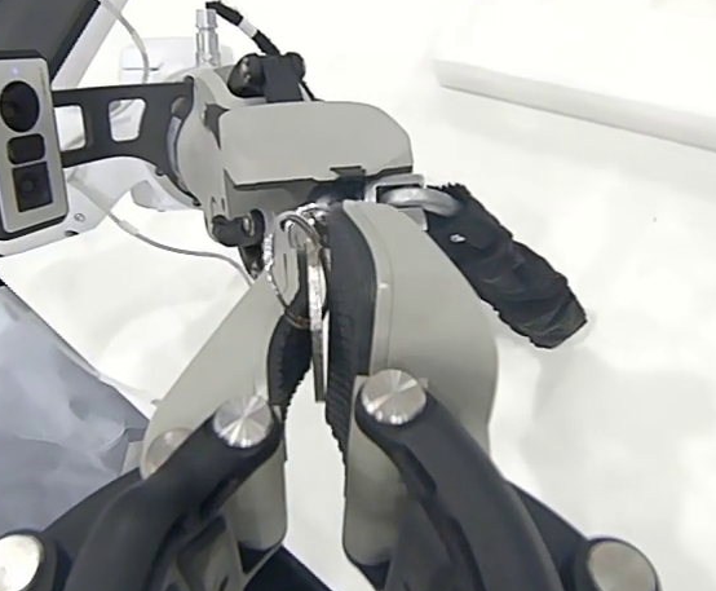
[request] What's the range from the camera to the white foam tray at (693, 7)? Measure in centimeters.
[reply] 40.3
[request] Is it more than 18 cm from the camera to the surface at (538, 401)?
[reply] yes
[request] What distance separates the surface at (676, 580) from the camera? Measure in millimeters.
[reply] 374
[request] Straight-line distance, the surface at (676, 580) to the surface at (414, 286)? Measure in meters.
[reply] 0.371
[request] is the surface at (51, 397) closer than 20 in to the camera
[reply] no
